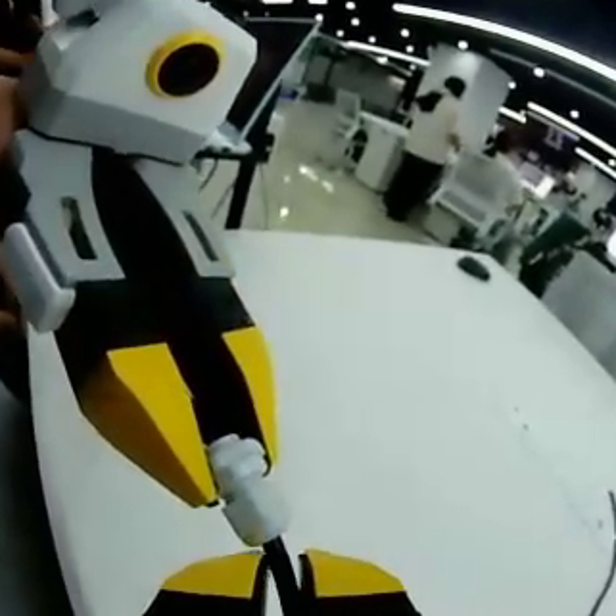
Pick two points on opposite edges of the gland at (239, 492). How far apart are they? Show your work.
Actual size ≈ 1.5 cm
Edge pixels: (221, 502), (268, 479)
Apparent size = √((268 - 221)² + (502 - 479)²) = 52 px
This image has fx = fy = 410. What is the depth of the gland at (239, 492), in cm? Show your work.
Distance = focal length × actual size / apparent size = 410 × 1.5 / 52 = 11.8 cm
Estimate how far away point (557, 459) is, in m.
0.480
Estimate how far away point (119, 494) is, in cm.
29.5
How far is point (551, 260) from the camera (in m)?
2.048
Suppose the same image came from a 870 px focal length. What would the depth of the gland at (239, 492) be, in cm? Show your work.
Distance = focal length × actual size / apparent size = 870 × 1.5 / 52 = 25.1 cm
